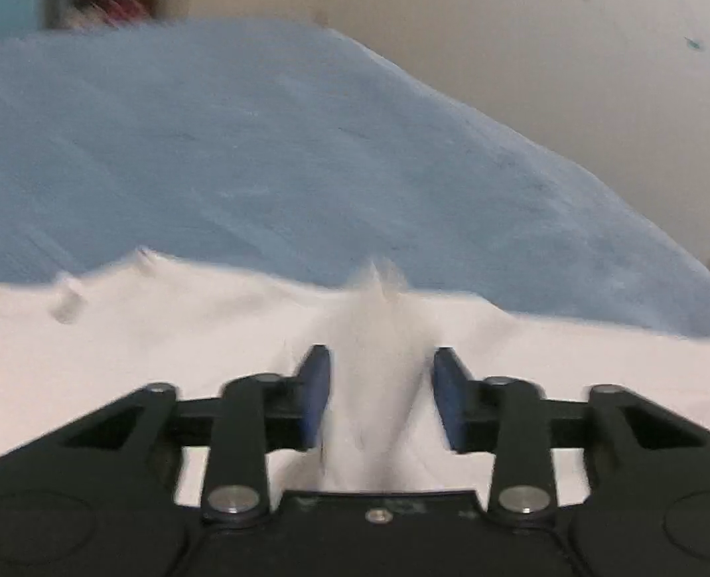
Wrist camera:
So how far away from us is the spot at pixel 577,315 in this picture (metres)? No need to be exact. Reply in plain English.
Measured from the camera, the spot at pixel 577,315 is 0.38 m away.

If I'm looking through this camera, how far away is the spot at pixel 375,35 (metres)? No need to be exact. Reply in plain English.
The camera sees the spot at pixel 375,35 at a depth of 1.85 m.

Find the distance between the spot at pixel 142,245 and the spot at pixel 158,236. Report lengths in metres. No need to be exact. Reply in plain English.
The estimated distance from the spot at pixel 158,236 to the spot at pixel 142,245 is 0.02 m.

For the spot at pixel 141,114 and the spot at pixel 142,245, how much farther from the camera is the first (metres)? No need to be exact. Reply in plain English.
Compared with the spot at pixel 142,245, the spot at pixel 141,114 is farther from the lens by 0.17 m.

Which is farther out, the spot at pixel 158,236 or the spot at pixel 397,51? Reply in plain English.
Looking at the spot at pixel 158,236 and the spot at pixel 397,51, the one further back is the spot at pixel 397,51.

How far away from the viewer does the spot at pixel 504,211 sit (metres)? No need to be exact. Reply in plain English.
The camera's distance to the spot at pixel 504,211 comes out to 0.49 m.

